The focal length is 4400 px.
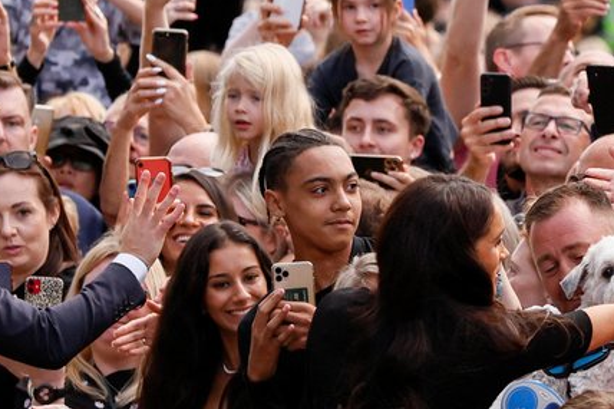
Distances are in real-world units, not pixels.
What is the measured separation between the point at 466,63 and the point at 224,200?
3329 millimetres

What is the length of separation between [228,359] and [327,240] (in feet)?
2.64

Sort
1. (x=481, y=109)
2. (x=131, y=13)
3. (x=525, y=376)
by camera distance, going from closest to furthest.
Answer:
(x=525, y=376), (x=481, y=109), (x=131, y=13)

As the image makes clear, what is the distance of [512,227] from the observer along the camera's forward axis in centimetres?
1435

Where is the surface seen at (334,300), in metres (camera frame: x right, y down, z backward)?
(0.07, 0.24, -10.77)

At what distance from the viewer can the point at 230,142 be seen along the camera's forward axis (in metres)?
16.3

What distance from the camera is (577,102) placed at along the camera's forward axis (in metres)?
16.6

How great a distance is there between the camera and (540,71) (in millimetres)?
18831

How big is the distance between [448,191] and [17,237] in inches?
186

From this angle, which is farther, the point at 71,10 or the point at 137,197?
the point at 71,10

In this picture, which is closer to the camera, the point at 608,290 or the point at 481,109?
the point at 608,290

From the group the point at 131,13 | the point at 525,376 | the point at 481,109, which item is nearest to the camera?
the point at 525,376

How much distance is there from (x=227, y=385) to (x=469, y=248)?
9.37 feet

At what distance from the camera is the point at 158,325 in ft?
43.3

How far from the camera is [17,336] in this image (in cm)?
1188

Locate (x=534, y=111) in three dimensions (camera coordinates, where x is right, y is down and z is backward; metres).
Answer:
(0.82, -0.34, -15.82)

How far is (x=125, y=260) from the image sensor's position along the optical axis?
12.3 metres

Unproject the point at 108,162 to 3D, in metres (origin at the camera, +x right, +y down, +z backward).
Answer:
(-0.77, -0.16, -17.14)

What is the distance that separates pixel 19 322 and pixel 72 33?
8.64m

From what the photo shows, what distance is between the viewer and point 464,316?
10.4 m

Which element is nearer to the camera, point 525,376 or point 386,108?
point 525,376

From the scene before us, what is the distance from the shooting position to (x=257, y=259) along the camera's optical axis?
43.0 ft

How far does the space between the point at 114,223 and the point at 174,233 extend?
216 cm
